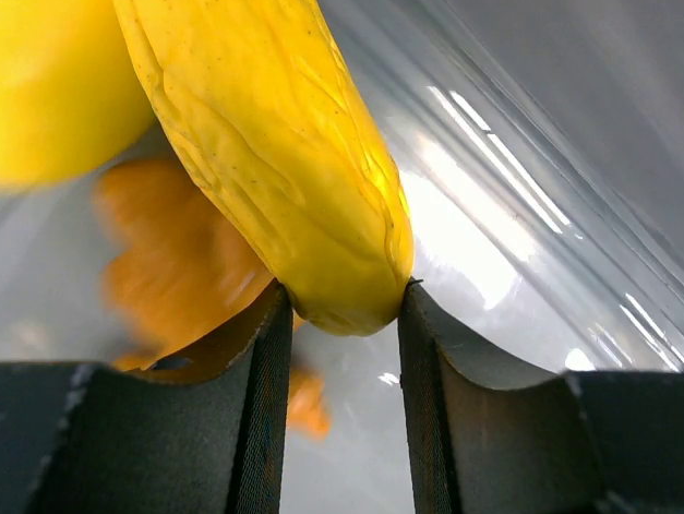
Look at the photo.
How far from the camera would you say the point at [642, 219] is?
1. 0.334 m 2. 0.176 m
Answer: 2.
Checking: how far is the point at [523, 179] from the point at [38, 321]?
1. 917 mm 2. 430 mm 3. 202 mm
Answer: 3.
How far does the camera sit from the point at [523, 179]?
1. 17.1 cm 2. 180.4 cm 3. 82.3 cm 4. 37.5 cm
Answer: 1.
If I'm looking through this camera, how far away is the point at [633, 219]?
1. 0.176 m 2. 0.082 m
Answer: 1.
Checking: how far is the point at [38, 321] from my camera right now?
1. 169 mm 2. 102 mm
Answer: 1.
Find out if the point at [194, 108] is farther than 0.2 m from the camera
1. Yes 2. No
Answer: 2.
